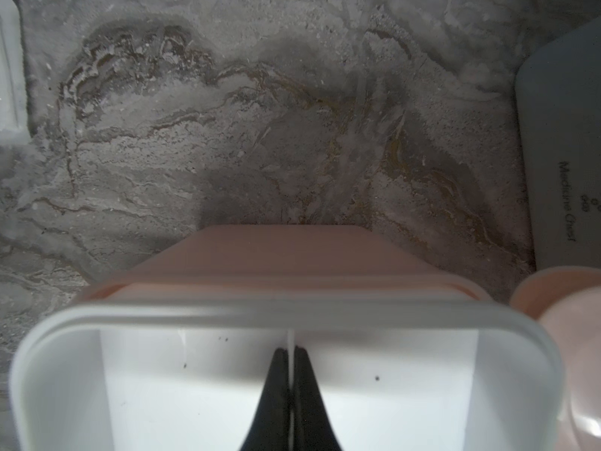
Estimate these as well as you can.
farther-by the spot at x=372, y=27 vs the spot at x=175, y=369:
8.3 cm
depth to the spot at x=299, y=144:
20.4 cm
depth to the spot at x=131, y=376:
11.3 cm
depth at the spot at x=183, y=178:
20.1 cm
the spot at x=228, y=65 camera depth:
19.2 cm
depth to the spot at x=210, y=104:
19.5 cm
